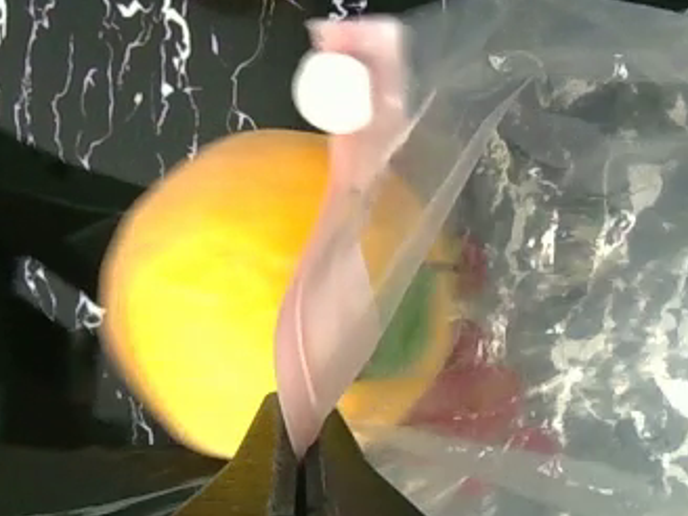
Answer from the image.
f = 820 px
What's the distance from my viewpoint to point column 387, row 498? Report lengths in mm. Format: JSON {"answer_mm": 94}
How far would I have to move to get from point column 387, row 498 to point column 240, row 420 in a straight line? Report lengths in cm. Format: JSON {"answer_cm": 7.5}
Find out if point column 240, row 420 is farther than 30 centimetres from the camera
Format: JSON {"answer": false}
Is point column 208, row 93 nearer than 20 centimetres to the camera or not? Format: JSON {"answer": false}
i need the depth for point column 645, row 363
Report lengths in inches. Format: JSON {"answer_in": 12.7}
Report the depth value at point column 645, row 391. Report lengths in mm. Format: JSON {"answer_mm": 323}
